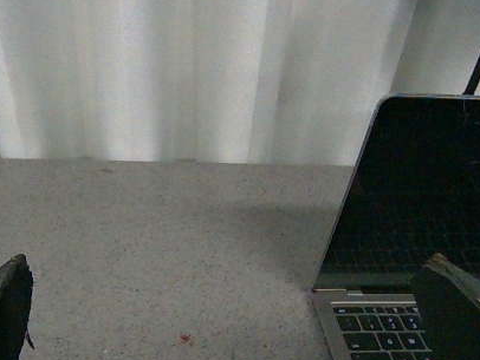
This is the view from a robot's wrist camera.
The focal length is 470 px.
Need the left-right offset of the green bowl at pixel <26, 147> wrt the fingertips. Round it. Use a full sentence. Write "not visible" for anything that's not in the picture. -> not visible
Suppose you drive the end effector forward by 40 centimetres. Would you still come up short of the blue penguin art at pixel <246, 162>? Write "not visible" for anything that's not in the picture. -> not visible
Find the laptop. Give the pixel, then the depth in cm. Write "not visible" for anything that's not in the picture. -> <394, 357>, 38 centimetres
